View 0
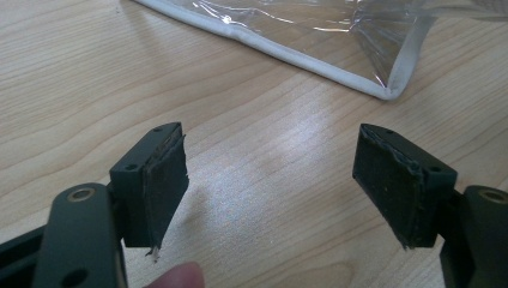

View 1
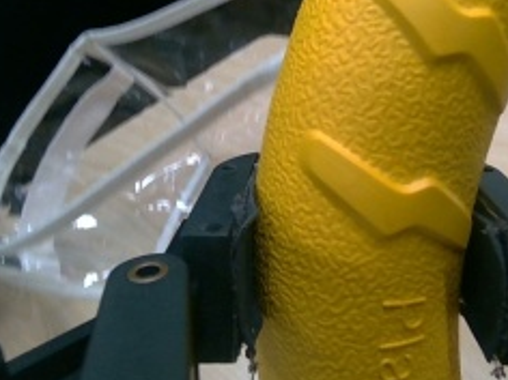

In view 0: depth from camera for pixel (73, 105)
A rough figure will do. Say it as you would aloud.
Six inches

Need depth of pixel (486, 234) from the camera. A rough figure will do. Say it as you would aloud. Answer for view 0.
Two inches

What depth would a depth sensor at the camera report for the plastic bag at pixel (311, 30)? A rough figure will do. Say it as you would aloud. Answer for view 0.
Seven inches

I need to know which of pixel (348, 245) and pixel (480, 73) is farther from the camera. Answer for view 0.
Pixel (480, 73)

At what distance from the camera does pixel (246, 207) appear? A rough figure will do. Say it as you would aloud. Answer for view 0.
Five inches

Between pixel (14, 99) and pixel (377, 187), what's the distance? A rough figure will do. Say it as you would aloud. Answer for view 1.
Fifty-five inches

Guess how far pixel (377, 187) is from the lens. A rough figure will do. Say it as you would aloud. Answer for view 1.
Three inches

